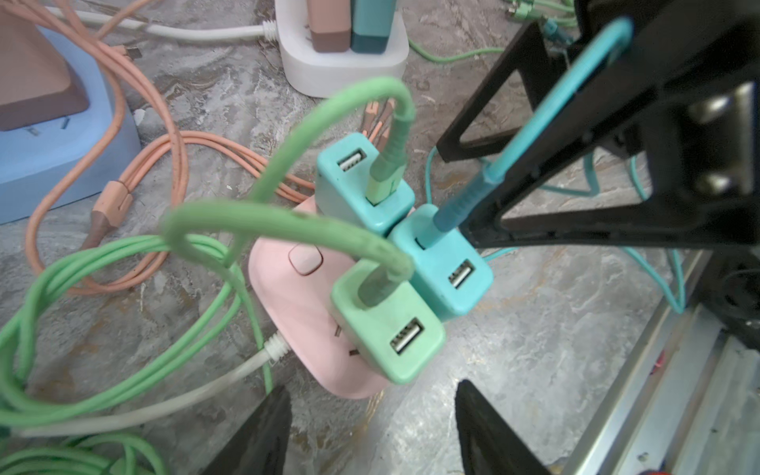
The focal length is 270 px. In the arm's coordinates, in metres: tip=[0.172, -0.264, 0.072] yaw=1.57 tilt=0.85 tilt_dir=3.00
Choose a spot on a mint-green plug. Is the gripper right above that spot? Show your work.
Mint-green plug: pixel (386, 324)
Where the gripper would land: (352, 381)
Gap right in the picture: about 0.003 m
Gap up in the picture: about 0.022 m
Picture right, in the arm's axes = (cos(yaw), sin(yaw)) = (cos(1.57), sin(1.57)) = (0.001, 1.000)
Picture up, in the arm's axes = (-sin(yaw), cos(yaw)) = (-1.000, 0.001)
Move = gap right * picture right + gap up * picture up = 0.003 * (0.001, 1.000) + 0.022 * (-1.000, 0.001) = (-0.022, 0.003) m
New position = tip + move = (0.172, -0.264) + (-0.022, 0.003) = (0.150, -0.261) m
Length of the move = sqrt((-0.022)^2 + 0.003^2) = 0.022 m
Lined up (within 0.02 m)? 0.022 >= 0.02, so no
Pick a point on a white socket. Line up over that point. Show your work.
White socket: pixel (341, 61)
Where the gripper would land: (352, 381)
Gap right in the picture: about -0.015 m
Gap up in the picture: about 0.193 m
Picture right, in the arm's axes = (cos(yaw), sin(yaw)) = (cos(1.57), sin(1.57)) = (0.001, 1.000)
Picture up, in the arm's axes = (-sin(yaw), cos(yaw)) = (-1.000, 0.001)
Move = gap right * picture right + gap up * picture up = -0.015 * (0.001, 1.000) + 0.193 * (-1.000, 0.001) = (-0.193, -0.015) m
New position = tip + move = (0.172, -0.264) + (-0.193, -0.015) = (-0.021, -0.279) m
Length of the move = sqrt((-0.193)^2 + (-0.015)^2) = 0.194 m
Lined up to begin with (within 0.02 m)? 0.194 >= 0.02, so no
